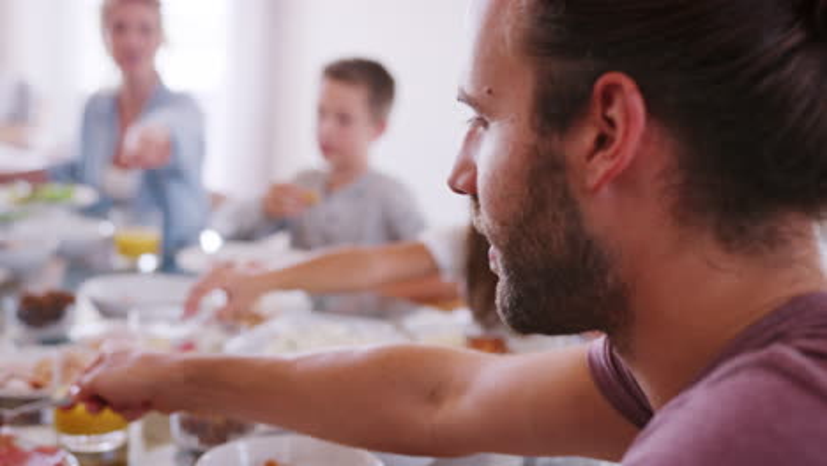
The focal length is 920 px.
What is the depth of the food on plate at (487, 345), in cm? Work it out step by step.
Opposite edges: (466, 342), (507, 345)
Actual span: about 6.9 cm
Span in pixels = sqrt((507 - 466)^2 + (345 - 342)^2) = 41 px
Depth = focal length * actual span / span in pixels = 920 * 6.9 / 41 = 154.8 cm
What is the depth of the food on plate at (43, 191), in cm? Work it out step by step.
Opposite edges: (19, 197), (74, 196)
Actual span: about 15.7 cm
Span in pixels = sqrt((74 - 19)^2 + (197 - 196)^2) = 55 px
Depth = focal length * actual span / span in pixels = 920 * 15.7 / 55 = 262.6 cm
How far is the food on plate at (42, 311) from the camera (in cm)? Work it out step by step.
Opposite edges: (17, 306), (74, 301)
Actual span: about 10.0 cm
Span in pixels = sqrt((74 - 17)^2 + (306 - 301)^2) = 57 px
Depth = focal length * actual span / span in pixels = 920 * 10.0 / 57 = 161.4 cm
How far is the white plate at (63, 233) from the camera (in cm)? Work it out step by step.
Opposite edges: (13, 221), (111, 252)
Actual span: about 26.1 cm
Span in pixels = sqrt((111 - 13)^2 + (252 - 221)^2) = 103 px
Depth = focal length * actual span / span in pixels = 920 * 26.1 / 103 = 233.1 cm
